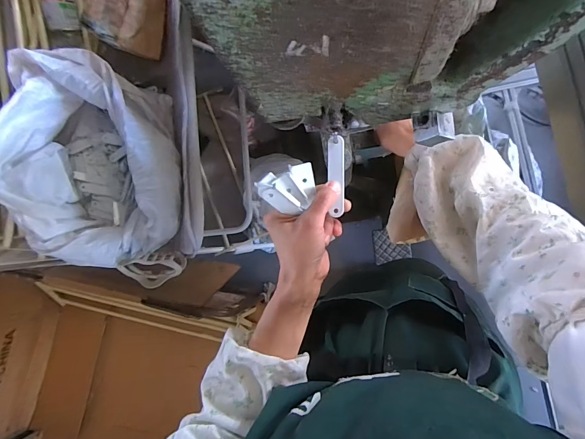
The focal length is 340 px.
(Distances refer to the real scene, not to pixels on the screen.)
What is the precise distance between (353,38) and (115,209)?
2.382 feet

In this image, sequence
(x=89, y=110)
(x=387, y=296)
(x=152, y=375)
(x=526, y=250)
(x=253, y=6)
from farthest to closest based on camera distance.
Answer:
1. (x=152, y=375)
2. (x=89, y=110)
3. (x=387, y=296)
4. (x=526, y=250)
5. (x=253, y=6)

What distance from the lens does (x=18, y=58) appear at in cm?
64.0

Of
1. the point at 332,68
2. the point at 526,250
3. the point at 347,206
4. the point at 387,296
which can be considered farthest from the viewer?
the point at 387,296

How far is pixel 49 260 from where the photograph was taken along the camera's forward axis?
2.653 feet

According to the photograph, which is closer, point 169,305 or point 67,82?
point 67,82

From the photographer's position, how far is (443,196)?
1.271 ft

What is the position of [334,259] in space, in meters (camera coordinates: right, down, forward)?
(0.175, 0.163, 1.380)

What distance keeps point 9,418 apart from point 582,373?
1.694 metres

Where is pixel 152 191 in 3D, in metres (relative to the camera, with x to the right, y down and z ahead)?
(-0.233, -0.048, 0.611)

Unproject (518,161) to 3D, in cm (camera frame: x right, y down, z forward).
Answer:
(81.5, -20.7, 115.7)

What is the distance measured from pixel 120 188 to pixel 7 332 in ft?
2.828

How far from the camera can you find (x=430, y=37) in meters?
0.129

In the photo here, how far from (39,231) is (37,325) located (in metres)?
0.934

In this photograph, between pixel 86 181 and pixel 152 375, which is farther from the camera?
pixel 152 375

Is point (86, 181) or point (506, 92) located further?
point (506, 92)

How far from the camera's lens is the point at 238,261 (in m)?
1.228

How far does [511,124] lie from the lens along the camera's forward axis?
3.932ft

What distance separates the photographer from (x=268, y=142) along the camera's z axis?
1434 millimetres

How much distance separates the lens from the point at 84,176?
2.490 ft

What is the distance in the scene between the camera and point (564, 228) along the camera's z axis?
29.3 centimetres

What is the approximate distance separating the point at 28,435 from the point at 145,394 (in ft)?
1.259

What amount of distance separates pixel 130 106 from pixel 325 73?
23.86 inches
